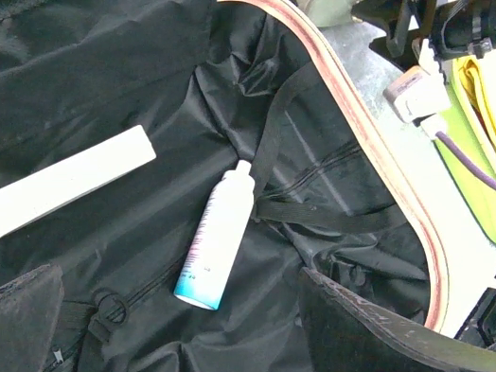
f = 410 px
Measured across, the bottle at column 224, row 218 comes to 45 millimetres.
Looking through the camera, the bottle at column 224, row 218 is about 403 millimetres away.
